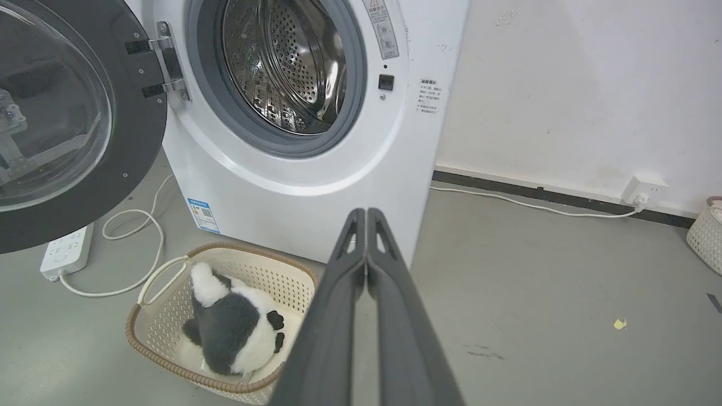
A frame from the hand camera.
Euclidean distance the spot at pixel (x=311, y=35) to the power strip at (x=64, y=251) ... 888 mm.
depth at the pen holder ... Not in the image.
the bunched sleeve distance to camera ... Can't see any bunched sleeve.
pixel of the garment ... Garment not visible.
